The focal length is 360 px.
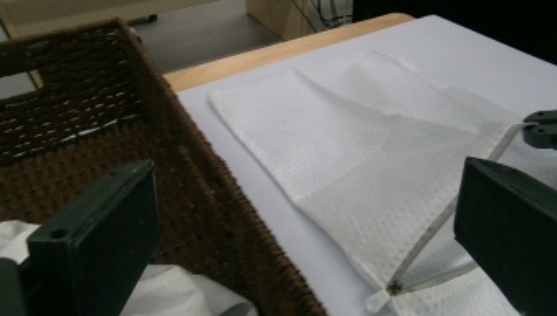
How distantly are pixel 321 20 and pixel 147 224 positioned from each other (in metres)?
1.919

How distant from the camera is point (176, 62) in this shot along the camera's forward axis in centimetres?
170.0

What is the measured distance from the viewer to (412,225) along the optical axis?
0.306m

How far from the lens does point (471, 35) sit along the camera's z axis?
0.575 m

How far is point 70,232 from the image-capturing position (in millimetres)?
62

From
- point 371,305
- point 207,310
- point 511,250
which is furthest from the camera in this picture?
point 371,305

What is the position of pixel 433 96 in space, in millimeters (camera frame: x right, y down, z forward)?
(192, -76, 447)

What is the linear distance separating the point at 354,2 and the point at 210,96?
1241 millimetres

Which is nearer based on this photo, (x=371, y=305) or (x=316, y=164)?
(x=371, y=305)

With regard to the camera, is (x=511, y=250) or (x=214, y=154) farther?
(x=214, y=154)

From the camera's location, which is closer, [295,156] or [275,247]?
[275,247]

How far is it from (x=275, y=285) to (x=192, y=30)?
1985 mm

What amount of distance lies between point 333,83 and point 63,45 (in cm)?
30.5

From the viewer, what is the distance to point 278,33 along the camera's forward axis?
1902 millimetres

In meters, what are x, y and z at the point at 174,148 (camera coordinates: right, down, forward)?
(-0.088, -0.008, 0.299)

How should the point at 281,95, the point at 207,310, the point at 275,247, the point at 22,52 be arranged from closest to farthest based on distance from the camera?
the point at 275,247 < the point at 207,310 < the point at 22,52 < the point at 281,95

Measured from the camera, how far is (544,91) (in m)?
0.455

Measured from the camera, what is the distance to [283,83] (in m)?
0.469

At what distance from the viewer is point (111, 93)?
37.2 cm

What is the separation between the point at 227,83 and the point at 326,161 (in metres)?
0.187

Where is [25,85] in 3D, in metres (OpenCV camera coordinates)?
(-0.904, -0.260, 1.249)

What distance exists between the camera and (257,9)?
1990 millimetres

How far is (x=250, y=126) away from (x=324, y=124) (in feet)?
0.275
